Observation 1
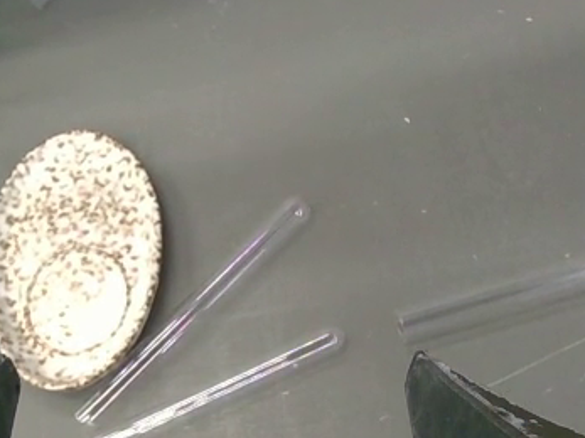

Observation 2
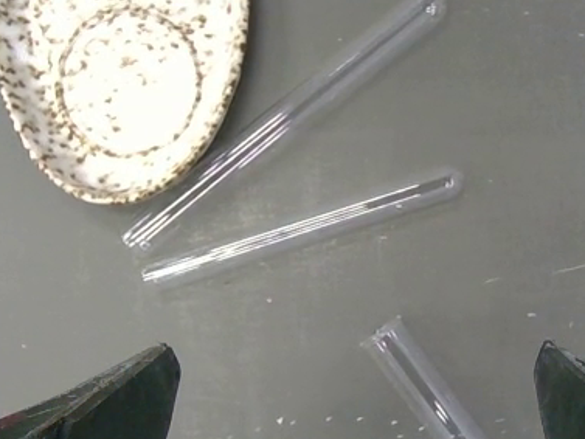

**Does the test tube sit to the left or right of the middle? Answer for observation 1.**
right

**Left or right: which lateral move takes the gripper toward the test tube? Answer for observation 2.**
right

